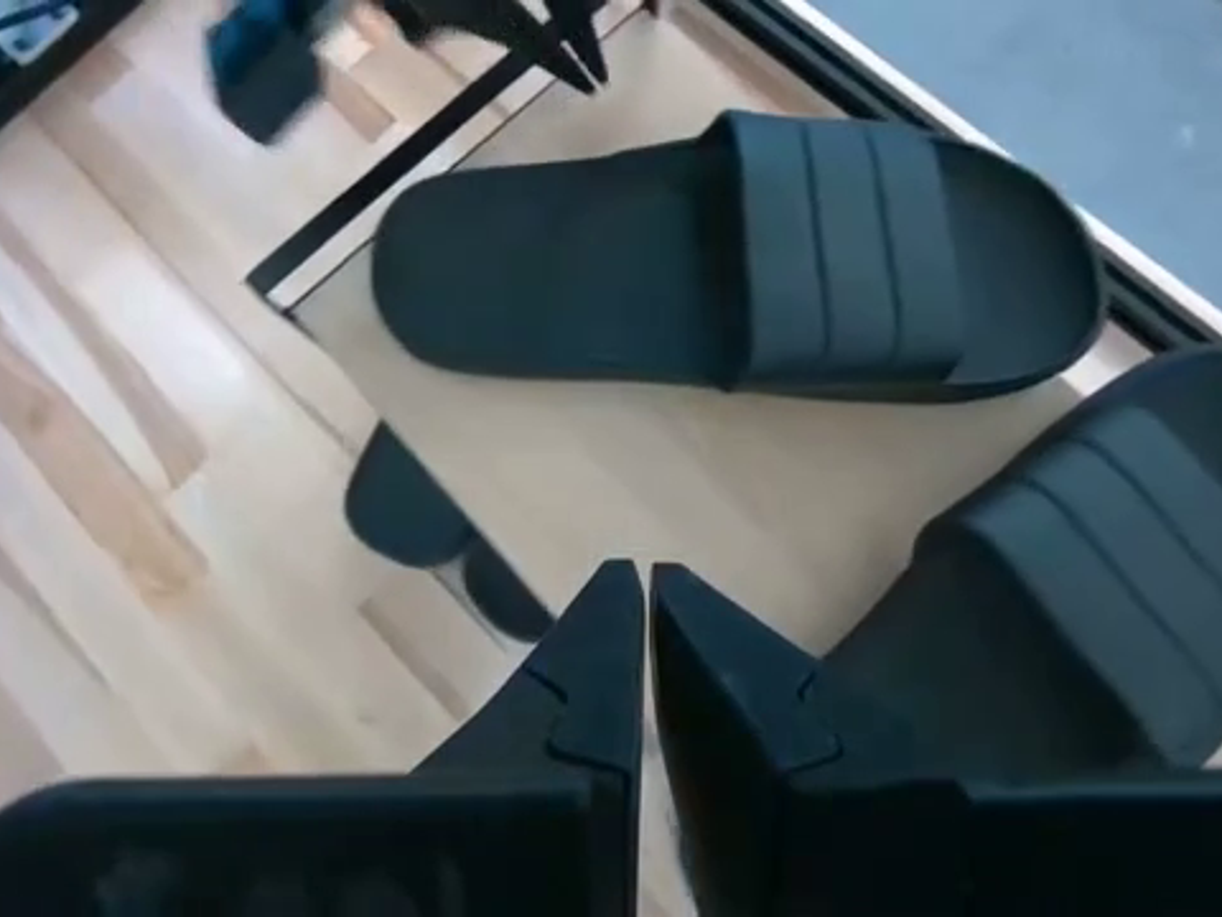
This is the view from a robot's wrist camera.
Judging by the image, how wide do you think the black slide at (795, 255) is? 0.089 m
